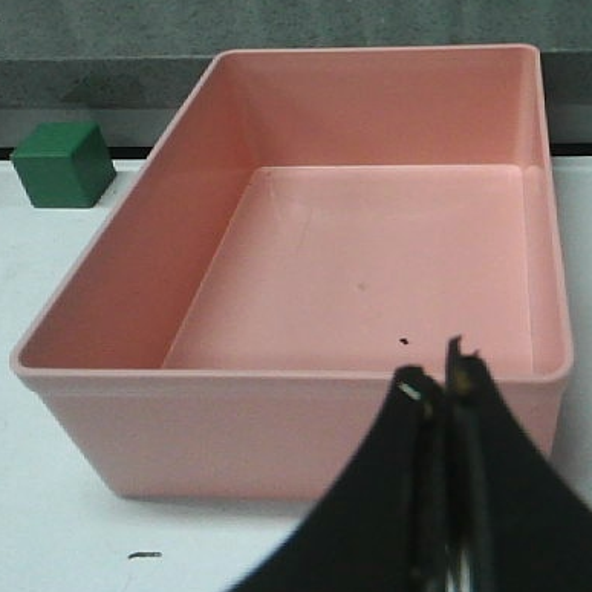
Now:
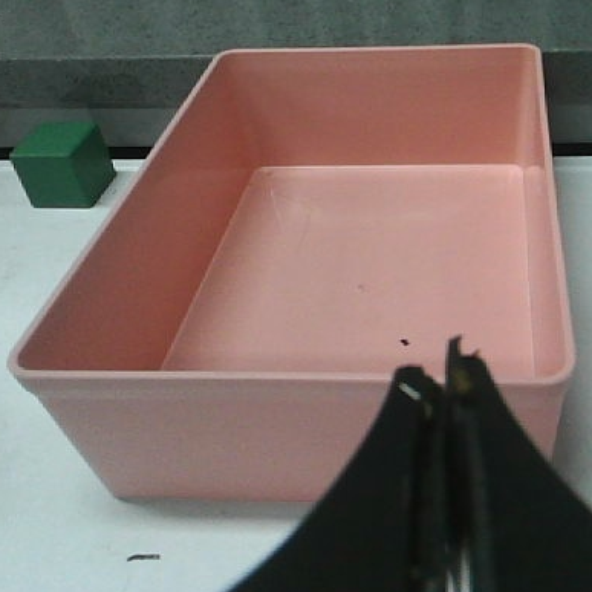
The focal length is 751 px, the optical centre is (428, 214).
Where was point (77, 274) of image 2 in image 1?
[78, 273]
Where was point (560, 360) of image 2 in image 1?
[559, 359]
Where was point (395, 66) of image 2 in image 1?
[394, 66]
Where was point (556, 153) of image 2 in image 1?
[555, 153]
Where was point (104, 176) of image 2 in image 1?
[105, 176]
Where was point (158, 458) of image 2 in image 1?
[159, 456]
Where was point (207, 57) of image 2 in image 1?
[207, 57]
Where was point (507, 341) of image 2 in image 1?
[506, 340]
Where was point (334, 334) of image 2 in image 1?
[334, 333]
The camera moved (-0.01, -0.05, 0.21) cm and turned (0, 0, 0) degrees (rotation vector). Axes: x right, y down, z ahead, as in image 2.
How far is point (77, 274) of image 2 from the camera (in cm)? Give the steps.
Same point in image 1: (78, 273)
Lens distortion: small
Without the rotation = (78, 273) rotated by (0, 0, 0) degrees = (78, 273)
Disparity in x = 78 - 77 = 1 px, too small to triangulate
Estimated depth ≈ 36.6 cm
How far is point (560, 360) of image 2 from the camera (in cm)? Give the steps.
Same point in image 1: (559, 359)
Lens distortion: small
Without the rotation = (559, 359) rotated by (0, 0, 0) degrees = (559, 359)
Disparity in x = 559 - 560 = -1 px, too small to triangulate
Estimated depth ≈ 31.8 cm
